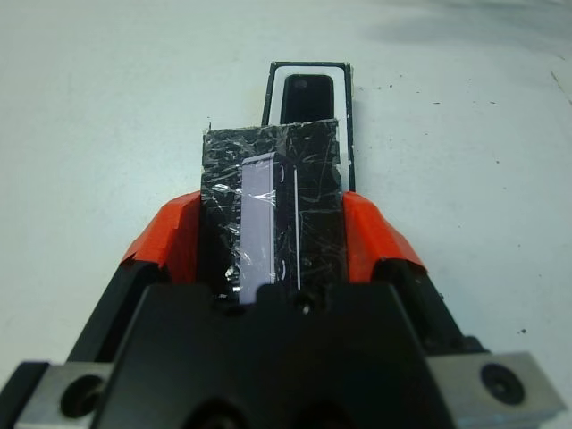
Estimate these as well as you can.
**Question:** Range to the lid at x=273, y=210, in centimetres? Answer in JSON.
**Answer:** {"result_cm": 10.7}

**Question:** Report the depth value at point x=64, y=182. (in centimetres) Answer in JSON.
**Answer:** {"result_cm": 17.1}

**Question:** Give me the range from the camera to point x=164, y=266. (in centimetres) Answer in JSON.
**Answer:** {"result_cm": 7.9}

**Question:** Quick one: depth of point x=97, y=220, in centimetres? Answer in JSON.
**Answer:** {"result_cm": 15.7}

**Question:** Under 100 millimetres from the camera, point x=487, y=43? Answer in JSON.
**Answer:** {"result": false}

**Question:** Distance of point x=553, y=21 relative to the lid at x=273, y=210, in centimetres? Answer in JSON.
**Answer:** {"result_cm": 30.9}

